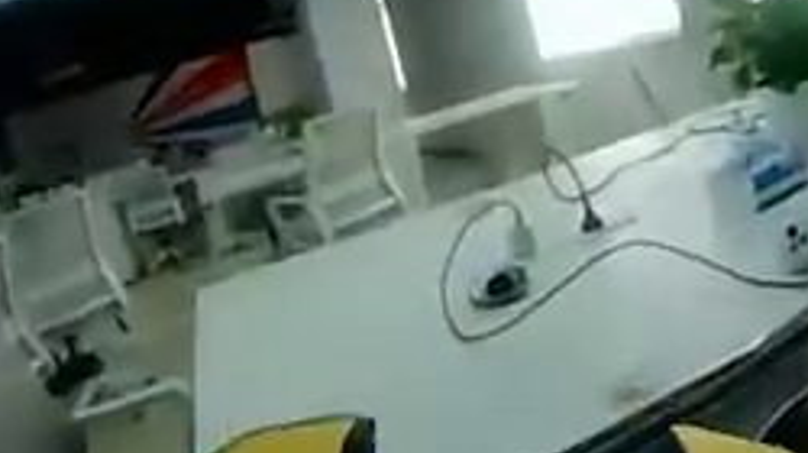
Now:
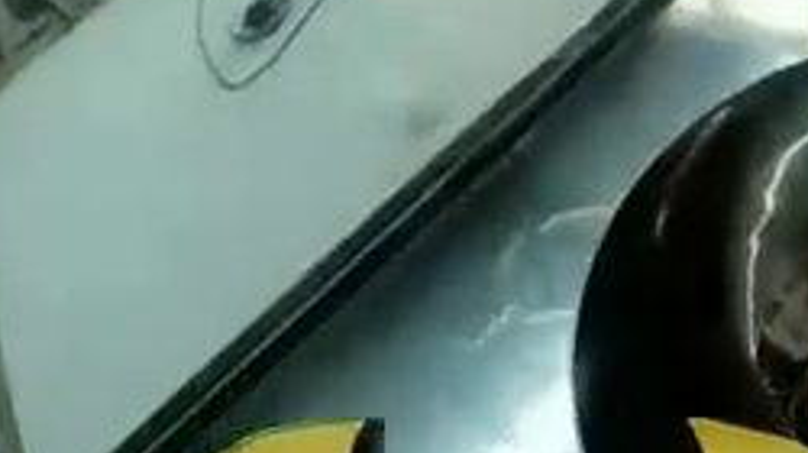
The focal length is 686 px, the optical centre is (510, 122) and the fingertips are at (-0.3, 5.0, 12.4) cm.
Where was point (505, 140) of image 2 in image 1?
[696, 406]
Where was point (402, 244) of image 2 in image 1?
out of view
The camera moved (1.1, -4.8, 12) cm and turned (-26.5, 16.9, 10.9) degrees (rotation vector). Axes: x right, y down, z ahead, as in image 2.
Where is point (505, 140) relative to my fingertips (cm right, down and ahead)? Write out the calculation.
Same point in image 1: (696, 406)
Lens distortion: too large to triangulate
Estimated depth ≈ 37.2 cm
Right of the camera = (x − centre x) × depth / focal length = (505 − 510) × 37.2 / 686 = -0.3 cm
Down from the camera = (y − centre y) × depth / focal length = (140 − 122) × 37.2 / 686 = 1.0 cm
Offset = (right, down, depth) − fingertips = (-0.3, 1.0, 37.2) − (-0.3, 5.0, 12.4) = (0.0, -4.0, 24.8) cm
Between the fingers? no
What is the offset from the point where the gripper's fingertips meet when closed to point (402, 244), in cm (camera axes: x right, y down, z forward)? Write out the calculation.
Same point in image 1: out of view, so can't triangulate
Estimated depth ≈ 34.0 cm
Right of the camera = (x − centre x) × depth / focal length = (402 − 510) × 34.0 / 686 = -5.4 cm
Down from the camera = (y − centre y) × depth / focal length = (244 − 122) × 34.0 / 686 = 6.0 cm
Offset = (right, down, depth) − fingertips = (-5.4, 6.0, 34.0) − (-0.3, 5.0, 12.4) = (-5.1, 1.0, 21.6) cm
Between the fingers? no
